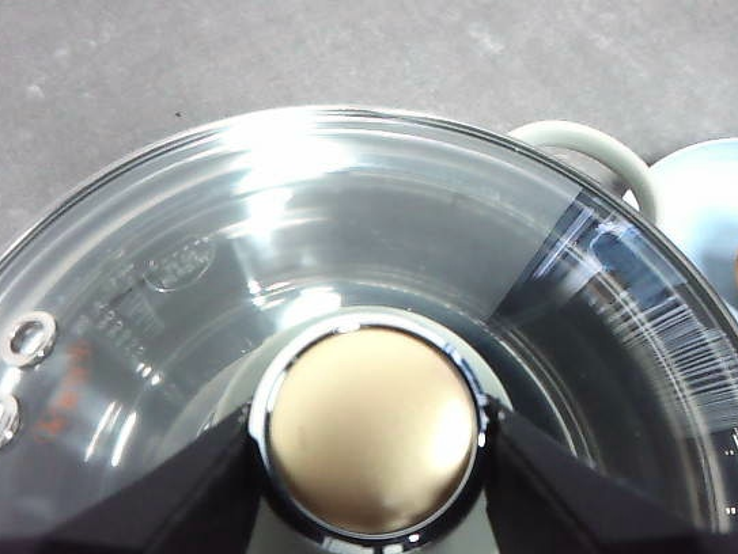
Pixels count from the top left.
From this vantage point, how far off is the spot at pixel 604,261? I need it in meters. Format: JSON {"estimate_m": 0.206}
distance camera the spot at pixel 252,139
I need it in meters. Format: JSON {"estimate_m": 0.210}
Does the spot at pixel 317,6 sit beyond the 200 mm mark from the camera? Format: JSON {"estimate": true}
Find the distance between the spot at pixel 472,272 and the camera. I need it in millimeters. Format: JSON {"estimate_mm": 222}
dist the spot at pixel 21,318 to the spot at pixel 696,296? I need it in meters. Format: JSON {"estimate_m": 0.205}
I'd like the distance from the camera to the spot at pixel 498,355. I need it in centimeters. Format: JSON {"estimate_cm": 22.0}
